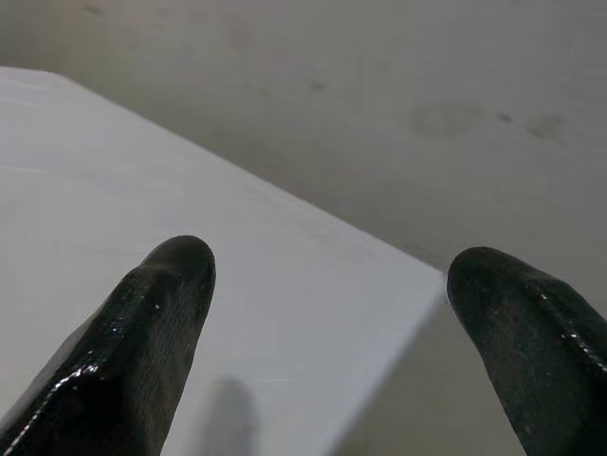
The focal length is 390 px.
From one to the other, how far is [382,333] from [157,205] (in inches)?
8.54

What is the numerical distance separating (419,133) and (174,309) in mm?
438

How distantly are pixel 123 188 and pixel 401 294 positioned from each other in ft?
0.860

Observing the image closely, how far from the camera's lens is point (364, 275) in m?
0.325

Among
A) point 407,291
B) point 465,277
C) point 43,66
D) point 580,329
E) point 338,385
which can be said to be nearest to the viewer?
point 580,329

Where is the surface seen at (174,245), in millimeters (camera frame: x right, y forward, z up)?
(-33, 94, -4)

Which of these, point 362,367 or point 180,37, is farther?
point 180,37

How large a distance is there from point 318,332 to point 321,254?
104 mm

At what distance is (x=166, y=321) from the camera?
6.8 centimetres

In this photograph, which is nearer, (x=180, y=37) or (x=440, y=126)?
(x=440, y=126)

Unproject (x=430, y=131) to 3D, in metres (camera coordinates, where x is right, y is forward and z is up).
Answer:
(0.144, 0.453, 0.114)

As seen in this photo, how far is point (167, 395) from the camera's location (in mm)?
73

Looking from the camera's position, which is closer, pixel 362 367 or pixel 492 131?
pixel 362 367

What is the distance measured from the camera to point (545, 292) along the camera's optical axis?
0.231ft

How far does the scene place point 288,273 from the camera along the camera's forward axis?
29.6 cm

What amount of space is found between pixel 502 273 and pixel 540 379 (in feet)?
0.070

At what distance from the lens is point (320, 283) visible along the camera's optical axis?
0.966 ft

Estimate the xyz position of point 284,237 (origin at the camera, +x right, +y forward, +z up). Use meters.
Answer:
(-0.022, 0.347, -0.008)

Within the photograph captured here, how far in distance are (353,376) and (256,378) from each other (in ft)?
0.188

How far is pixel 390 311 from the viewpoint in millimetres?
288

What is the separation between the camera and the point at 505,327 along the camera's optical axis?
78 millimetres

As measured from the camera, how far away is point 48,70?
34.31 inches

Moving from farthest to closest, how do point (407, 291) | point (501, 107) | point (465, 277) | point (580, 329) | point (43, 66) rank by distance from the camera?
point (43, 66), point (501, 107), point (407, 291), point (465, 277), point (580, 329)
